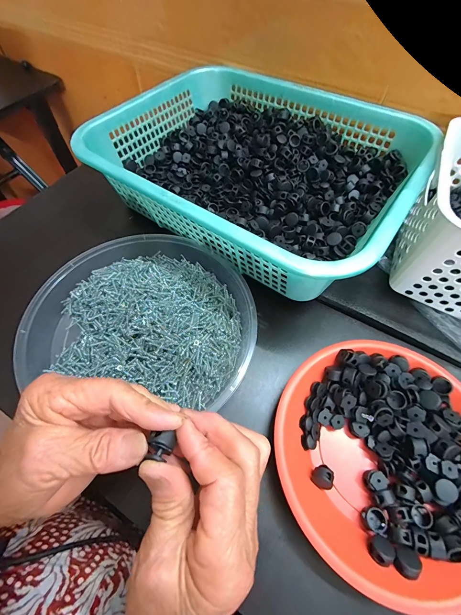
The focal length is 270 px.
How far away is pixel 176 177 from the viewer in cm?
42.0

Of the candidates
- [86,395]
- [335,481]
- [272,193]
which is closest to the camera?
[86,395]

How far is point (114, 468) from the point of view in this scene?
160 millimetres

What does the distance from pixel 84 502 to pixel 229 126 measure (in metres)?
0.577

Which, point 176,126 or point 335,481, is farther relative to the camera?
point 176,126

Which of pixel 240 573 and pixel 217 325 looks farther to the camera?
pixel 217 325

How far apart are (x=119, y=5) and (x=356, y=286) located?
2.790 ft

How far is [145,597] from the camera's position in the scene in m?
0.131

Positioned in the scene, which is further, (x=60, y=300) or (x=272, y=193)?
(x=272, y=193)

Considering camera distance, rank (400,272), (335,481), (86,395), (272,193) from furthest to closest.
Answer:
1. (272,193)
2. (400,272)
3. (335,481)
4. (86,395)

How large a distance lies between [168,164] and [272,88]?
19.4 cm

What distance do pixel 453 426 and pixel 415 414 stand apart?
1.21 inches

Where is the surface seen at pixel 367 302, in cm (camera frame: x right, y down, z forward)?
(16.4, -0.6, 32.5)

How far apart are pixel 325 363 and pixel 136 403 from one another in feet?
0.633

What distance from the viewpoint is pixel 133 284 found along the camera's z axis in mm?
310

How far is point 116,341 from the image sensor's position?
0.293 metres

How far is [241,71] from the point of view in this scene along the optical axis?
16.74 inches

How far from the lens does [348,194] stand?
1.180 ft

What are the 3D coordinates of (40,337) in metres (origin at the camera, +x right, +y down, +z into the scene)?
(-0.203, 0.032, 0.293)

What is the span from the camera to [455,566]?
0.202 metres

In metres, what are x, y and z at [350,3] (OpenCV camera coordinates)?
(0.142, -0.361, 0.324)

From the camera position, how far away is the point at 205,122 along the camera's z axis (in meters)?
0.449

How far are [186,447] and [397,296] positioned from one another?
303mm
